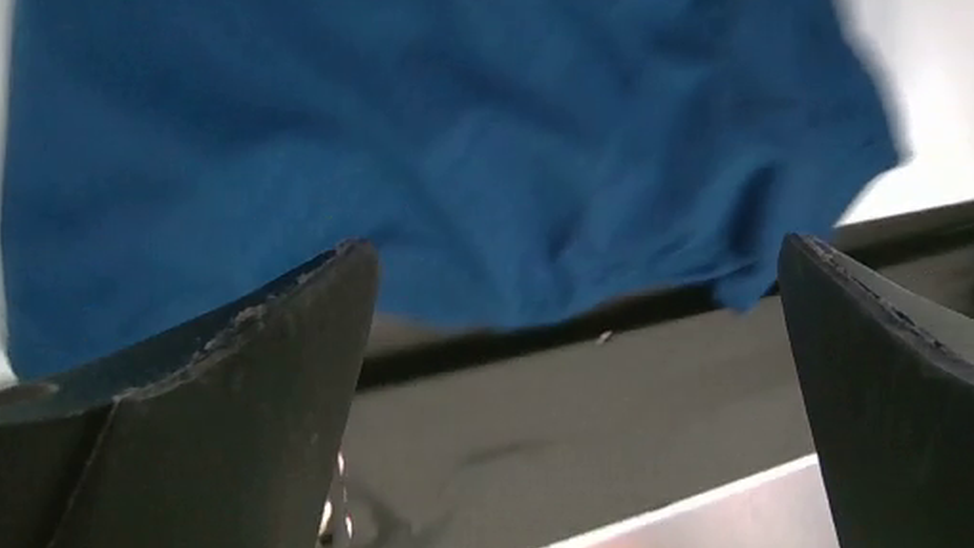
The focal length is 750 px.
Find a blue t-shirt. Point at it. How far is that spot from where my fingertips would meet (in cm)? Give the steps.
Where the fingertips would meet: at (573, 253), depth ≈ 14.9 cm
Blue t-shirt: at (442, 4), depth ≈ 28.9 cm
Ahead = object depth - fingertip depth = 28.9 - 14.9 = 14.0 cm
Right of the fingertips ≈ -5.3 cm
Down from the fingertips ≈ -8.0 cm
Distance = sqrt(ahead^2 + right^2 + down^2) = sqrt(14.0^2 + (-5.3)^2 + (-8.0)^2) = 17.0 cm
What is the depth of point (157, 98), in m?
0.258
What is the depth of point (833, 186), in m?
0.399
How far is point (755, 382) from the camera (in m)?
0.430
